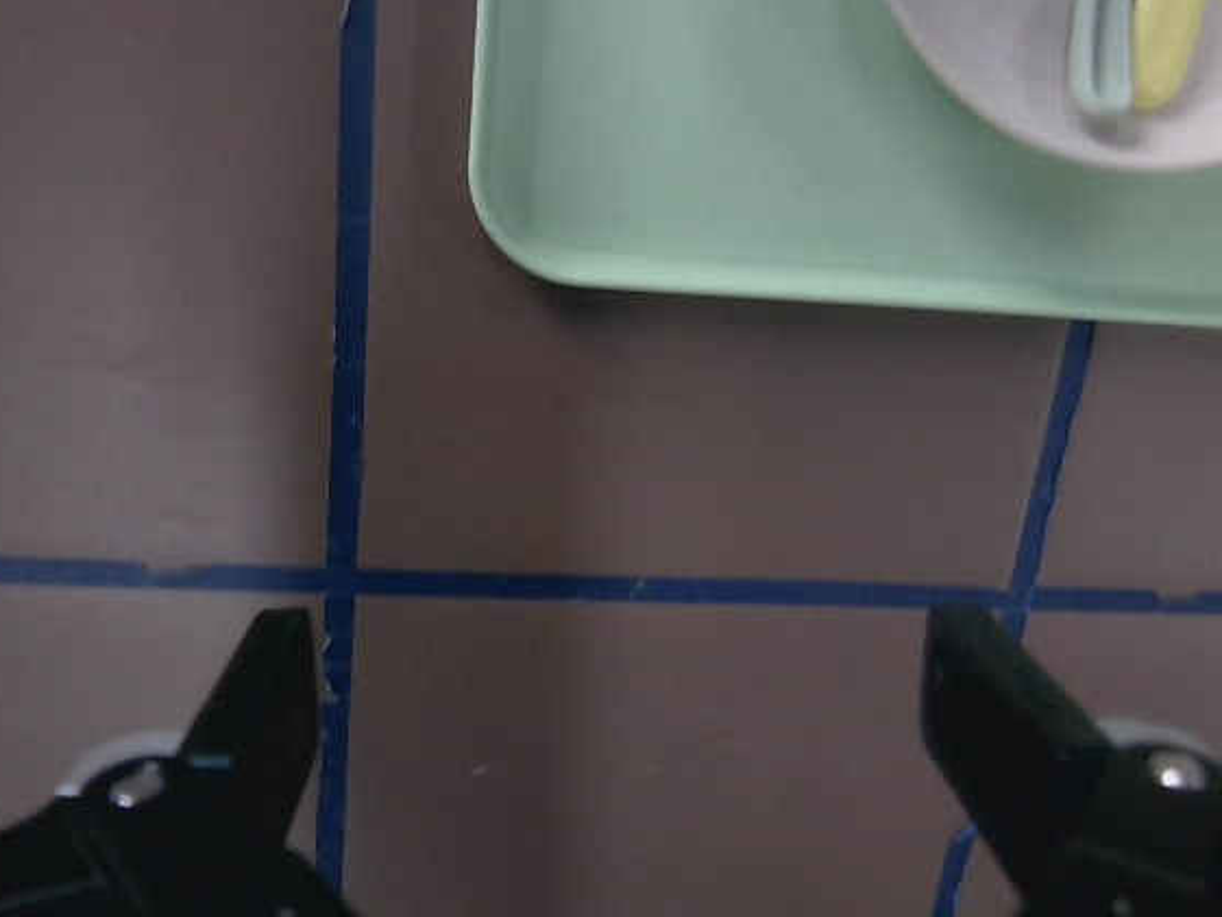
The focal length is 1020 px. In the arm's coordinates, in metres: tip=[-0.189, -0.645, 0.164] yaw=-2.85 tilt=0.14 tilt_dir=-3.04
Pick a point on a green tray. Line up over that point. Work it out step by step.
Green tray: pixel (711, 116)
Spot straight below the gripper: (516, 391)
Error right in the image ~ 0.060 m
Error up in the image ~ 0.083 m
Image right, in the arm's axes = (cos(yaw), sin(yaw)) = (cos(-2.85), sin(-2.85)) = (-0.958, -0.287)
Image up, in the arm's axes = (-sin(yaw), cos(yaw)) = (0.287, -0.958)
Move = error right * image right + error up * image up = 0.060 * (-0.958, -0.287) + 0.083 * (0.287, -0.958) = (-0.034, -0.097) m
Goal = tip + move = (-0.189, -0.645) + (-0.034, -0.097) = (-0.223, -0.742) m
Distance to move = sqrt((-0.034)**2 + (-0.097)**2) = 0.103 m
Lined up before the move (within 0.02 m)? 0.103 >= 0.02, so no
